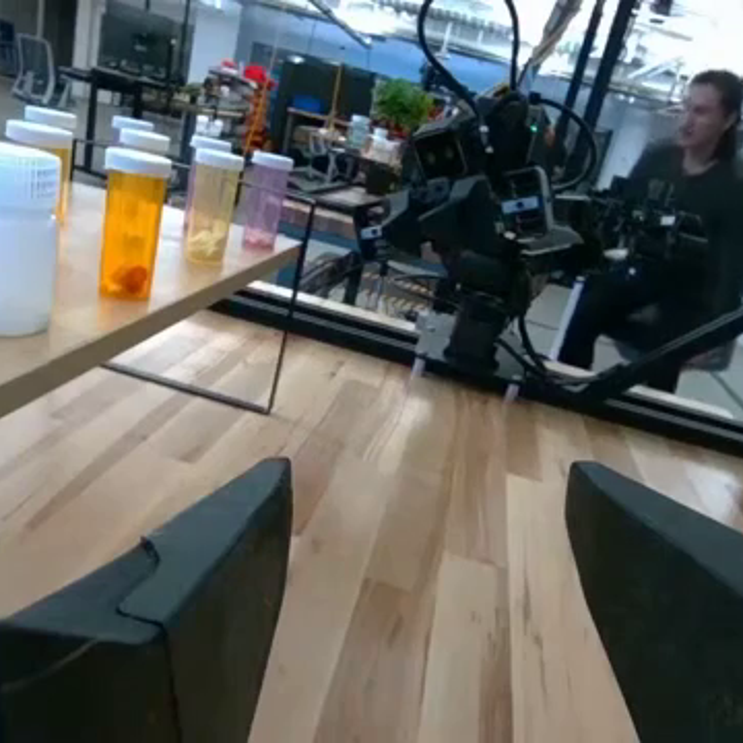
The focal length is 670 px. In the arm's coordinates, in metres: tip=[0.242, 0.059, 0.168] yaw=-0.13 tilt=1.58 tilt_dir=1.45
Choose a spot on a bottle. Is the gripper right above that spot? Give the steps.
Bottle: at (3, 174)
Spot straight below the gripper: below the image
Offset right in the image ≈ -0.137 m
Offset up in the image ≈ 0.120 m
Image right, in the arm's axes = (cos(yaw), sin(yaw)) = (cos(-0.13), sin(-0.13)) = (0.992, -0.130)
Image up, in the arm's axes = (-sin(yaw), cos(yaw)) = (0.130, 0.992)
Move = offset right * image right + offset up * image up = -0.137 * (0.992, -0.130) + 0.120 * (0.130, 0.992) = (-0.120, 0.137) m
New position = tip + move = (0.242, 0.059) + (-0.120, 0.137) = (0.122, 0.196) m
Length of the move = sqrt((-0.120)^2 + 0.137^2) = 0.182 m
Lined up (within 0.02 m)? 0.182 >= 0.02, so no
